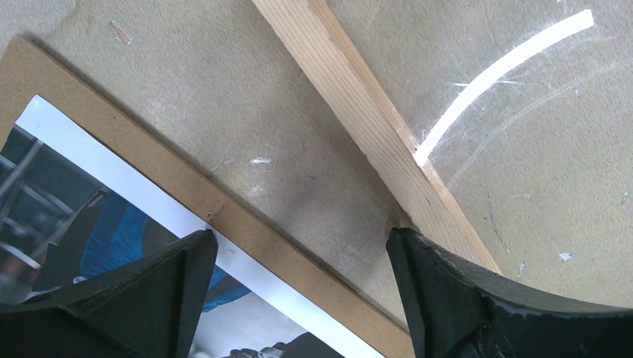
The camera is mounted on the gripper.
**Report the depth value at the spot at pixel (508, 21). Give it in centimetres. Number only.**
12.0

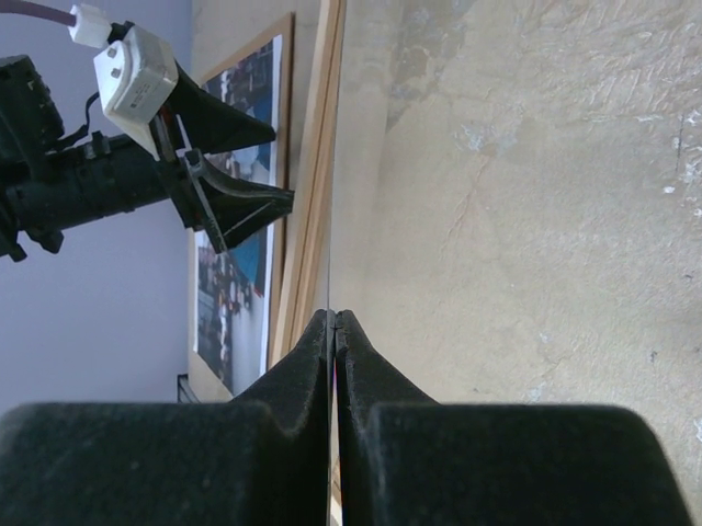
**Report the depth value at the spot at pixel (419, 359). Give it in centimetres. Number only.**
28.7

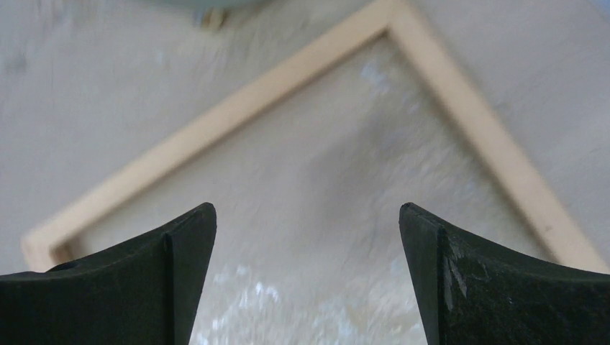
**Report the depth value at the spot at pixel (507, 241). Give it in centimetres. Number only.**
20.6

